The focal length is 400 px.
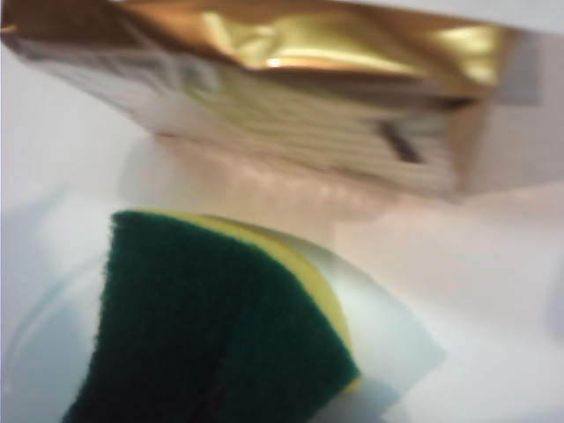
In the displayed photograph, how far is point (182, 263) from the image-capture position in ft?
0.27

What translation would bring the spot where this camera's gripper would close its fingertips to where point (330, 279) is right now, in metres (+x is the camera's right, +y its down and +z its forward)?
(0.020, -0.020, 0.005)

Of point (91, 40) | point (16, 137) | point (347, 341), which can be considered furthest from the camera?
point (16, 137)

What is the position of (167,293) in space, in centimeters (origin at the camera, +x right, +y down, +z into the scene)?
(-2.4, 1.7, 8.2)

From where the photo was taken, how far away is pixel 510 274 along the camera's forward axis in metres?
0.09

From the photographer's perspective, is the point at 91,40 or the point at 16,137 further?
the point at 16,137

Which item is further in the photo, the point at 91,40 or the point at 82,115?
the point at 82,115

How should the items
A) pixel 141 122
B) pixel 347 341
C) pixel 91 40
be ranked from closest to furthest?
pixel 91 40 < pixel 347 341 < pixel 141 122

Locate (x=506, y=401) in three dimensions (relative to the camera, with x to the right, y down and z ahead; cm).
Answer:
(4.4, 3.9, 8.1)

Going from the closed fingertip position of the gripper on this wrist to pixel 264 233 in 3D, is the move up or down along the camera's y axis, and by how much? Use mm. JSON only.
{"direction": "up", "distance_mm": 31}

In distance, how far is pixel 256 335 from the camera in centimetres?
7.5

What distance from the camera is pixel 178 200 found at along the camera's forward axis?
0.413 ft

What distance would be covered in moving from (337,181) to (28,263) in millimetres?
123

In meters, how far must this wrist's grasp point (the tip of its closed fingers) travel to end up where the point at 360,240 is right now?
0.04

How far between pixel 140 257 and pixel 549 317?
0.09 metres

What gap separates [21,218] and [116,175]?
51 mm

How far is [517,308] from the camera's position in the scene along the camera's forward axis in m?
0.08

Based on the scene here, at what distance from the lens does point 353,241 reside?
10.0 cm

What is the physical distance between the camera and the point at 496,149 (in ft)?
0.29

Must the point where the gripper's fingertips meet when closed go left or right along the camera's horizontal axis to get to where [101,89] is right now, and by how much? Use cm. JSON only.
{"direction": "left", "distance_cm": 3.3}

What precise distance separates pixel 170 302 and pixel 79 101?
111mm

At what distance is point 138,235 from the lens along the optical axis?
8.7 centimetres

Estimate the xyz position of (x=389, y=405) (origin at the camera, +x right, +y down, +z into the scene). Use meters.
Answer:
(0.023, 0.044, 0.090)

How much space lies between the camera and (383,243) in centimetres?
9.7

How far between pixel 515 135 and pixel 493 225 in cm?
2.0

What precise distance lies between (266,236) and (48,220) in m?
0.09

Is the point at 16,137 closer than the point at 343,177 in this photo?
No
